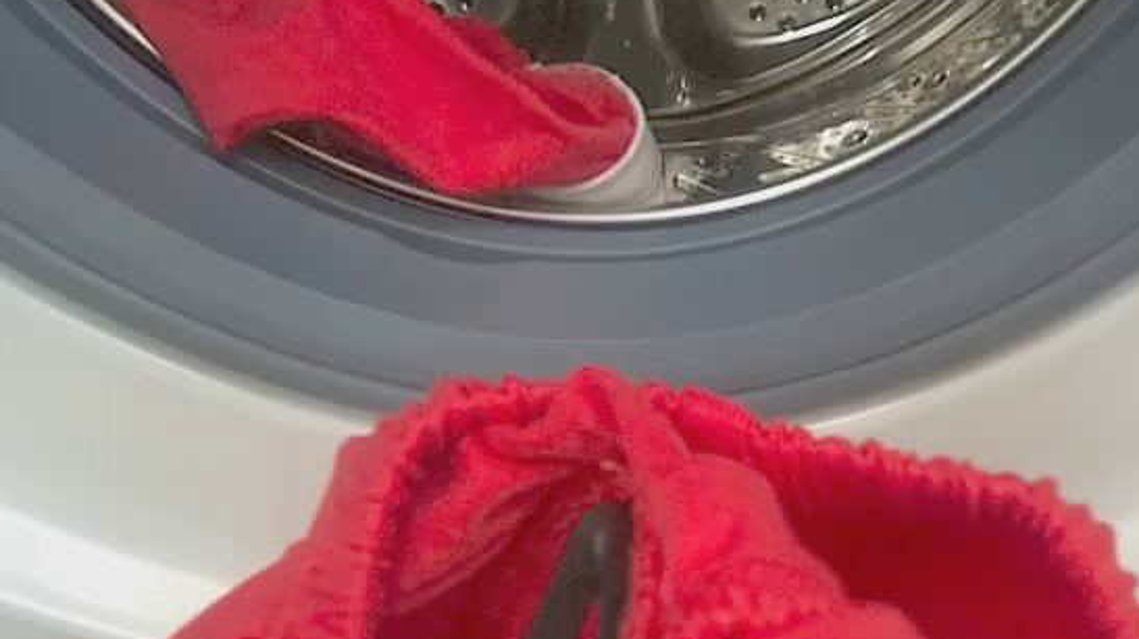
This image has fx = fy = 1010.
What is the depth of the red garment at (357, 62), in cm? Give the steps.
True size ≈ 13.0 cm
Opposite edges: (134, 19), (639, 117)
Size in pixels = √((639 - 134)² + (117 - 19)²) = 514 px
Depth = focal length × true size / size in pixels = 1010 × 13.0 / 514 = 25.5 cm
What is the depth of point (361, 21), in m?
0.247
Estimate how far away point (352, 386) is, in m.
0.223
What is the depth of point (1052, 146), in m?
0.211
